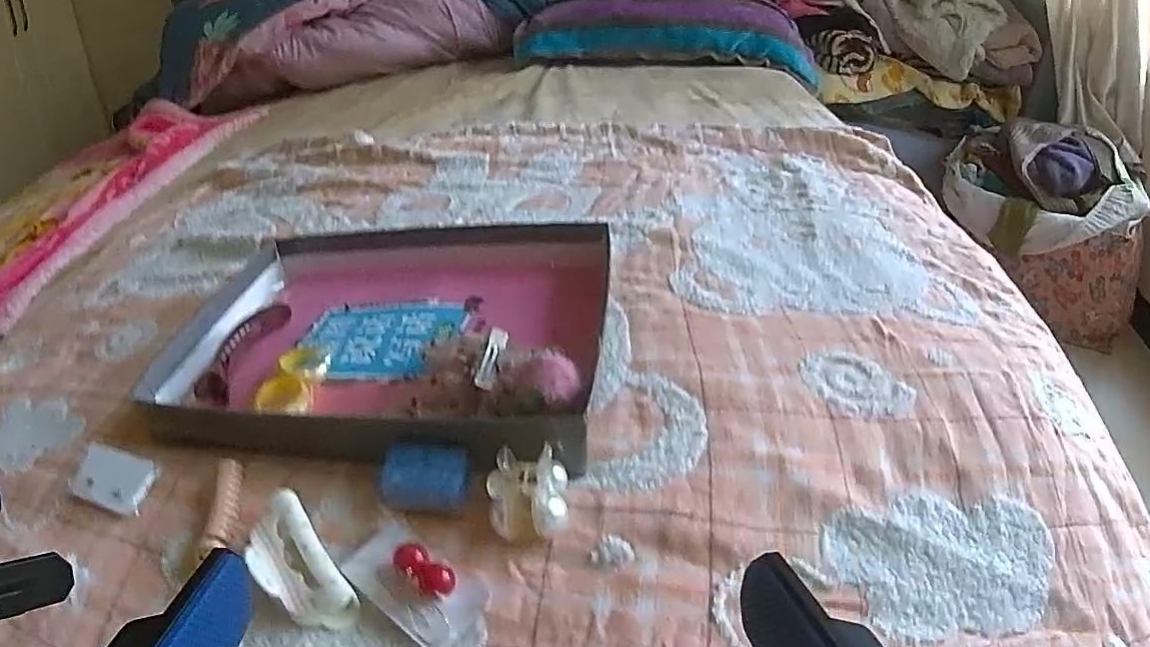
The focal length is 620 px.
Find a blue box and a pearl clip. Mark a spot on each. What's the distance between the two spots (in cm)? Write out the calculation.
Blue box: pixel (424, 475), depth ≈ 30.2 cm
Pearl clip: pixel (529, 498), depth ≈ 28.6 cm
Difference in the image plane ≈ 5.2 cm
Depth difference = 30.2 − 28.6 = 1.6 cm
Straight-line distance = √(difference in the image plane² + depth difference²) = √(5.2² + 1.6²) = 5.4 cm
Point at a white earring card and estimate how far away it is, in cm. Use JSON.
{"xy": [112, 478], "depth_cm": 34.0}
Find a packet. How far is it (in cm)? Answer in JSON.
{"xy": [424, 573], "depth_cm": 26.9}
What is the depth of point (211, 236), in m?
0.632
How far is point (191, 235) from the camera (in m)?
0.659
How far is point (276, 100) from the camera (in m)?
1.325
